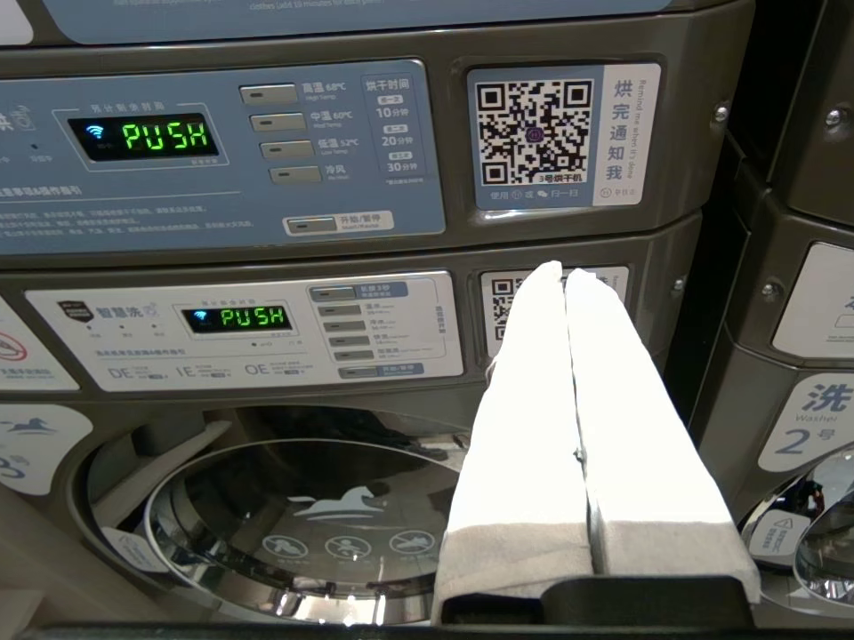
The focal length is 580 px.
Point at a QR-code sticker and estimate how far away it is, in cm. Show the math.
Pixel: (535, 112)
Opposite edges: (478, 133), (591, 131)
Size in pixels = sqrt((591 - 478)**2 + (133 - 131)**2) = 113 px
Actual size ~ 6.2 cm
Distance = focal length * actual size / size in pixels = 580 * 6.2 / 113 = 31.8 cm
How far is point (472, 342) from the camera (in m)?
0.426
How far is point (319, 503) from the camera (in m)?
0.622
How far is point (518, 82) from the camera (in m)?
0.295
